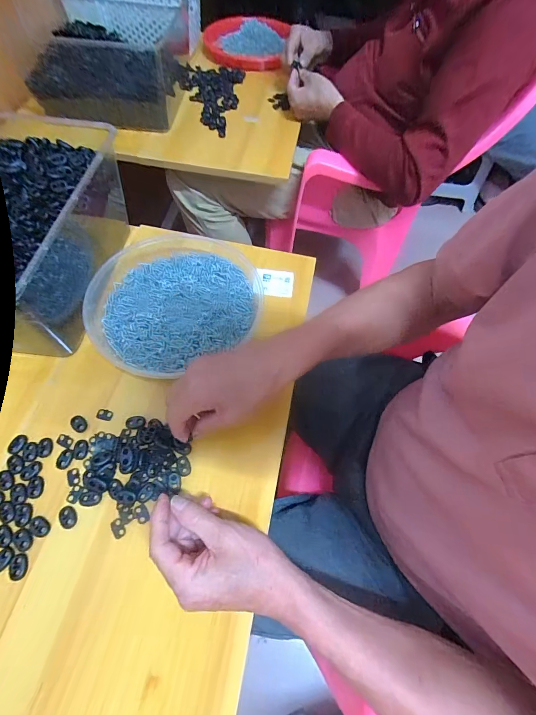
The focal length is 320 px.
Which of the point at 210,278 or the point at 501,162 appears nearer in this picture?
the point at 210,278

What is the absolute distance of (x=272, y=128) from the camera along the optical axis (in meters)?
0.722

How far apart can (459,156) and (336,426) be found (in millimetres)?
524

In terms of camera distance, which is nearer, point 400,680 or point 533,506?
point 533,506

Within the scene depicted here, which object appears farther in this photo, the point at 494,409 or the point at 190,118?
the point at 190,118

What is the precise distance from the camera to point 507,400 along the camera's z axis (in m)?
0.220

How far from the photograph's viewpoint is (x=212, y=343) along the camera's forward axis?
16.55 inches

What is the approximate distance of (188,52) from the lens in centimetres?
78.0

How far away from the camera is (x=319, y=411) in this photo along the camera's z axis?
1.709 feet

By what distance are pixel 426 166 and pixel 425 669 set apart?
2.204 ft

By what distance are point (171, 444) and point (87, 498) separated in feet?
0.322

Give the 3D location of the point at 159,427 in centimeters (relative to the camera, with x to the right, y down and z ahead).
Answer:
(-12.4, 8.0, 37.1)

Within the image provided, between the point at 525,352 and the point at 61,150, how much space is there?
56.3 centimetres

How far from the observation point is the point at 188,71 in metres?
0.776

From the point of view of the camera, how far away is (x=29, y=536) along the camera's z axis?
324 millimetres

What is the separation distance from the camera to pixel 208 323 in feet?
1.422

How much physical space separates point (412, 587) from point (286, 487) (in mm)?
228

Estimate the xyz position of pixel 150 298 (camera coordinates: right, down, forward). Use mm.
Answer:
(-161, -81, 445)

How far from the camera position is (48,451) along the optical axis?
14.34 inches

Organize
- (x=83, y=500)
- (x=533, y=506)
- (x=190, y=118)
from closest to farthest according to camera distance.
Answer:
1. (x=533, y=506)
2. (x=83, y=500)
3. (x=190, y=118)

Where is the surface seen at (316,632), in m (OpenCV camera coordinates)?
(0.038, 0.217, 0.256)

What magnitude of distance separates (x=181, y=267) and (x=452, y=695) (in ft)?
1.733

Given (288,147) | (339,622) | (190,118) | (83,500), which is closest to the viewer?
(339,622)
